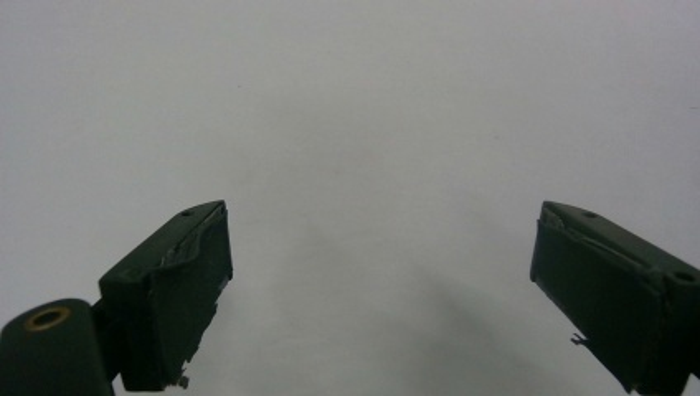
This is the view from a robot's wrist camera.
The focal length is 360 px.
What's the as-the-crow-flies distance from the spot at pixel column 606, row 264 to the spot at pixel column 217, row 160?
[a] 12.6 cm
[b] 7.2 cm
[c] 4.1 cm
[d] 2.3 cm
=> a
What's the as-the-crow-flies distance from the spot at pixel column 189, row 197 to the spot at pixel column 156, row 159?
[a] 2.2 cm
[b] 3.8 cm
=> a
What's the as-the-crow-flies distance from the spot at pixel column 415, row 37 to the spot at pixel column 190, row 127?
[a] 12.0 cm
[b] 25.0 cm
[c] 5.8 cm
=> a
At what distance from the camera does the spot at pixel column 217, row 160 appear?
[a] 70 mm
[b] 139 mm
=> b
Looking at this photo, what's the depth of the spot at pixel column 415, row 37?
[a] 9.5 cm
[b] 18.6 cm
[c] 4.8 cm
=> b
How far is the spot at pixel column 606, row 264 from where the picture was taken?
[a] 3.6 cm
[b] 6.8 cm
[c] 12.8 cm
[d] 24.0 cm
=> b
